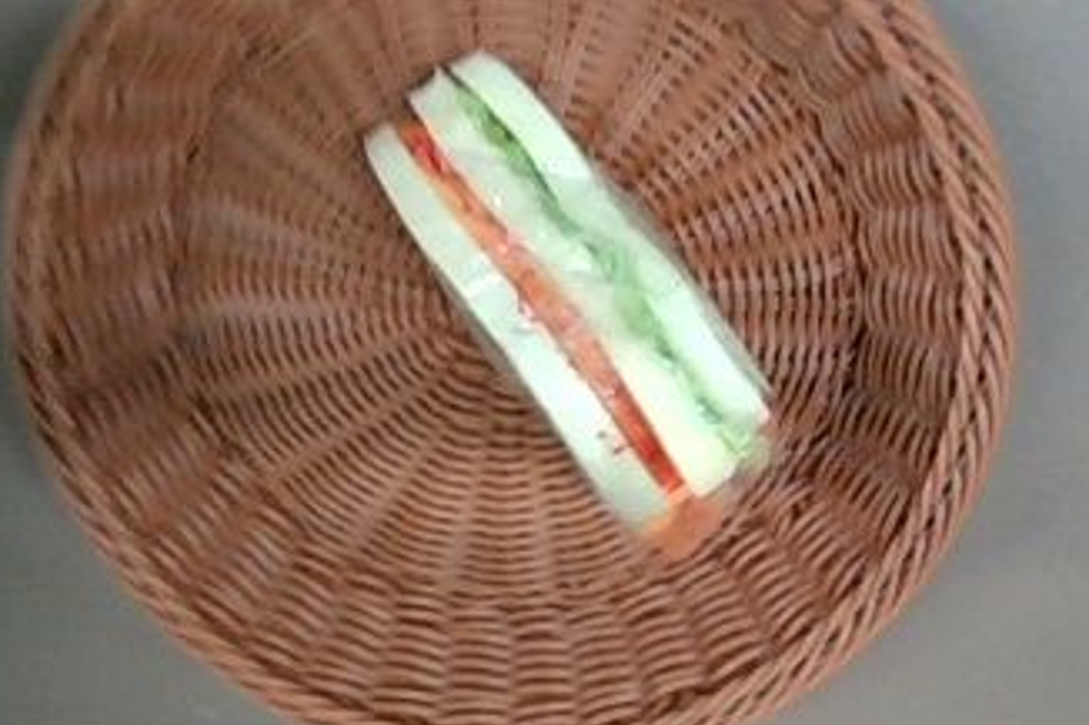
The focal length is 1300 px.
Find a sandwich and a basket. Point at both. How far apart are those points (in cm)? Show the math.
Sandwich: pixel (566, 288), depth: about 33.0 cm
Basket: pixel (178, 472), depth: about 42.4 cm
Difference in the image plane: about 13.8 cm
Depth difference = 42.4 - 33.0 = 9.4 cm
Straight-line distance = sqrt(difference in the image plane^2 + depth difference^2) = sqrt(13.8^2 + 9.4^2) = 16.7 cm
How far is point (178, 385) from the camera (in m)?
0.43
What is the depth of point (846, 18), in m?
0.34
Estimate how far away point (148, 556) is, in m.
0.41
